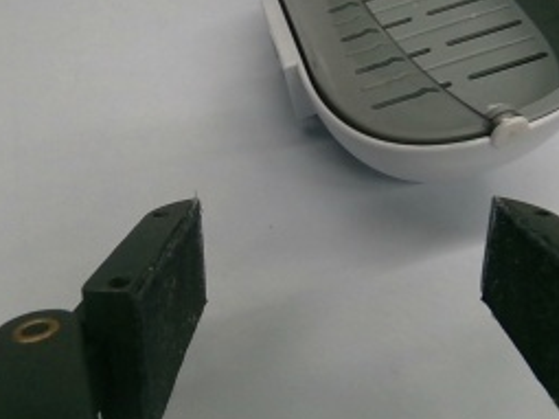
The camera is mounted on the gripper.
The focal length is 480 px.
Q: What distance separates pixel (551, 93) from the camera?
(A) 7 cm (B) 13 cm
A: B
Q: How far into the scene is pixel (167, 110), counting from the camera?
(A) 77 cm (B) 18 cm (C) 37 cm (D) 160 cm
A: B
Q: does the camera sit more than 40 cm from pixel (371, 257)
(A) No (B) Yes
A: A
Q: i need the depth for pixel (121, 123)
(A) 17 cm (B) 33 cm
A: A
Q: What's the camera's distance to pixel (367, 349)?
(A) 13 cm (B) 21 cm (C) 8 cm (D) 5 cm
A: A
